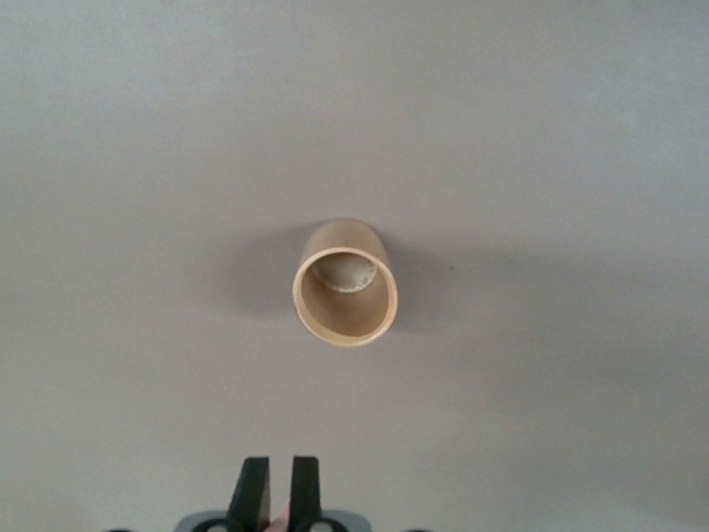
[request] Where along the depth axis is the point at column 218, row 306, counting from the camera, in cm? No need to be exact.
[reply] 55 cm
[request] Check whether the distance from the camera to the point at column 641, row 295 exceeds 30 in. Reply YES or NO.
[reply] NO
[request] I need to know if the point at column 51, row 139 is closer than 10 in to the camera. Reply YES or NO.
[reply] NO
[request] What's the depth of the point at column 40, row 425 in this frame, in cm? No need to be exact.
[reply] 58 cm
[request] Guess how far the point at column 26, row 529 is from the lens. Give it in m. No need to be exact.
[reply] 0.62 m
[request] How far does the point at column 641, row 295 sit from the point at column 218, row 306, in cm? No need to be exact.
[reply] 42 cm
